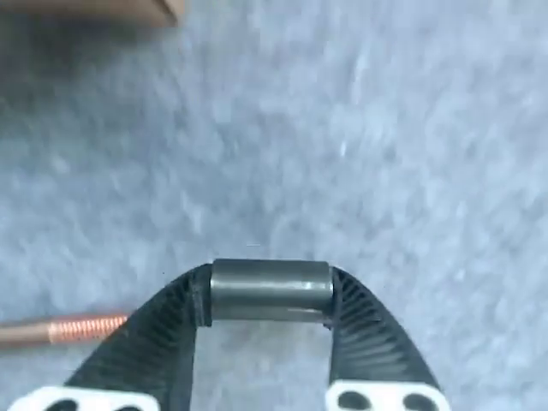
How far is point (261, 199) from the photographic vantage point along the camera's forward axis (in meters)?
0.139

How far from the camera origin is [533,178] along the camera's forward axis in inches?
5.30

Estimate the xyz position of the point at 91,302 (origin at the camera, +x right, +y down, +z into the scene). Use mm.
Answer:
(-72, 37, 147)

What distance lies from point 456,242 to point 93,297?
136 mm

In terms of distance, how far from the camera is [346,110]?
13.4 cm

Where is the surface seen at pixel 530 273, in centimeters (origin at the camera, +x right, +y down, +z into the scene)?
(9.1, 2.5, 14.1)

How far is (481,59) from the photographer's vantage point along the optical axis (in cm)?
13.0

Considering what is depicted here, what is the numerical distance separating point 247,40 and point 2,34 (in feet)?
0.281

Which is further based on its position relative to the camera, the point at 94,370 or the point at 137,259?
the point at 137,259

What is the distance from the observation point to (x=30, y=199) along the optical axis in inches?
5.56

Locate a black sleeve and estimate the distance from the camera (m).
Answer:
(271,291), 0.110 m

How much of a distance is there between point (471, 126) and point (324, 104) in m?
0.051

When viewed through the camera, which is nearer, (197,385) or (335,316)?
(335,316)

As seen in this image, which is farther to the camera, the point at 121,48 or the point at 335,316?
the point at 121,48

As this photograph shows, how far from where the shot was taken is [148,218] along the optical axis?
141 millimetres

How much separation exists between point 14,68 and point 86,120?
31mm

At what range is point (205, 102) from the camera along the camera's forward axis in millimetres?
135

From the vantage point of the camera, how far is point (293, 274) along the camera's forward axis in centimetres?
11.2
